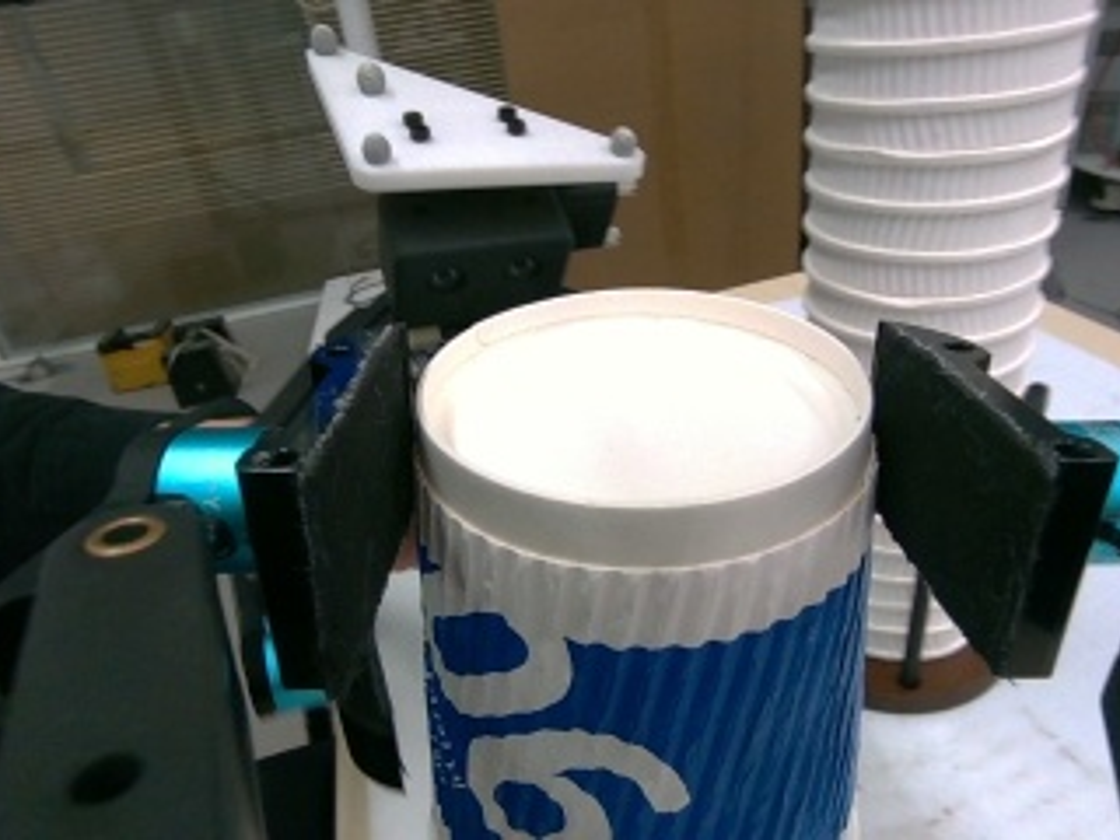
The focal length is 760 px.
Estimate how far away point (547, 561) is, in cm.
7.8
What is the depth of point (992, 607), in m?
0.080
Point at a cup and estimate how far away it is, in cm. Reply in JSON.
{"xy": [645, 579], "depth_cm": 7.7}
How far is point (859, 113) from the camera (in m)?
0.222
